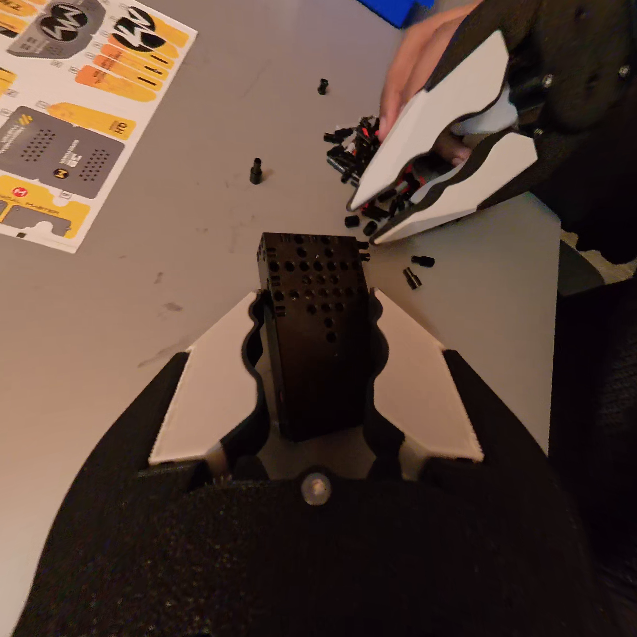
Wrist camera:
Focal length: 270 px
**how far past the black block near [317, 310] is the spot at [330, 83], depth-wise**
about 9 centimeters

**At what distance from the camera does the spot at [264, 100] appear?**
about 20 centimeters

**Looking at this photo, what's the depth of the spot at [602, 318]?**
about 23 centimeters

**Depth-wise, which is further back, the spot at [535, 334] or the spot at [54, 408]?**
the spot at [535, 334]

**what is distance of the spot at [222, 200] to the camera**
about 17 centimeters

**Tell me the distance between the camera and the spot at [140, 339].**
about 13 centimeters

